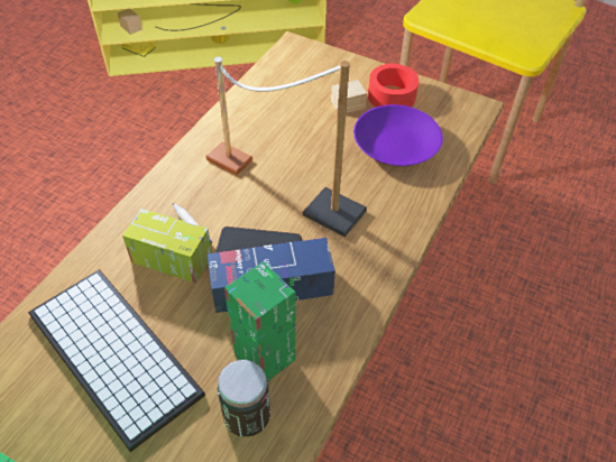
Check which of the box located at 167,245 and the jar located at 244,398 is farther from the camera.
box
Tell me the distance between the camera and the keyboard located at 117,359. Measure in millimetres. Just the number.
979
What's the distance from my viewpoint to pixel 530,62 (millimetres)? Just the number.
1795
Between pixel 88,310 and pixel 220,132, which is at greater depth?
pixel 220,132
Relative to pixel 398,96, how far back does pixel 386,370 sit (millimetres)? Just the number.
343
Depth to pixel 121,421, please. Measure in millimetres. Just the number.
917
distance from the jar located at 244,398 to the keyboard located at 117,359 (millimetres)? Just the number.
250
Give me the depth of pixel 600,61. Measure in millimetres. Just the number.
2574
